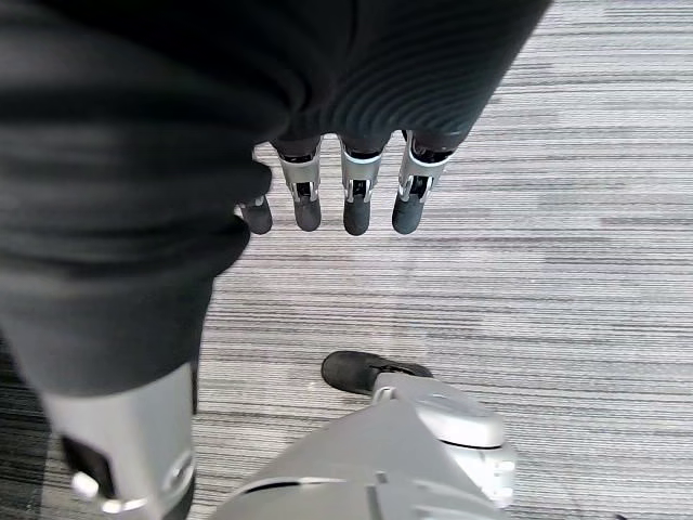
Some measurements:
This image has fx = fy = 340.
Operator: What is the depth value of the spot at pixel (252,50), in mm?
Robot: 51 millimeters
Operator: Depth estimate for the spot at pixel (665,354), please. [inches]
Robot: 18.9 inches
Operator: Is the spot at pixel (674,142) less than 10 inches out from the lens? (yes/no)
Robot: no
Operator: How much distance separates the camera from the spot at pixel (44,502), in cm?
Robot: 52.7 centimeters
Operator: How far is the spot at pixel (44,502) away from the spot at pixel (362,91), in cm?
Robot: 74.9 centimeters
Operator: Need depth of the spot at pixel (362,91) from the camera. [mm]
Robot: 81 millimeters
